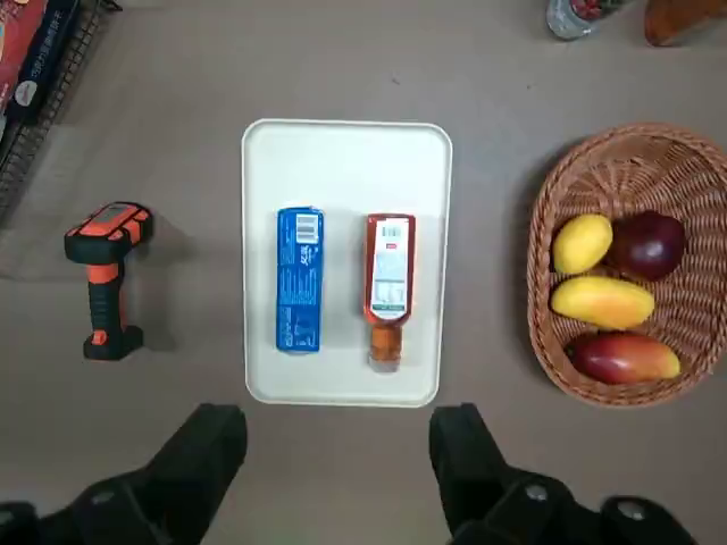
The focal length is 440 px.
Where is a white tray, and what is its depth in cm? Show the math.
Position in the image: (349, 169)
Edges: (340, 405), (347, 122)
Apparent size = √((347 − 340)² + (405 − 122)²) = 283 px
Physical size ≈ 38.1 cm
Depth = focal length × physical size ÷ apparent size = 440 × 38.1 ÷ 283 = 59.2 cm
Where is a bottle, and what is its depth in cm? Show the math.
Position in the image: (390, 232)
Edges: (384, 362), (392, 213)
Apparent size = √((392 − 384)² + (362 − 213)²) = 149 px
Physical size ≈ 18.7 cm
Depth = focal length × physical size ÷ apparent size = 440 × 18.7 ÷ 149 = 55.2 cm
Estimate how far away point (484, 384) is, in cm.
61.4
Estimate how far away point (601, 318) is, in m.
0.545
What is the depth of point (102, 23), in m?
0.535
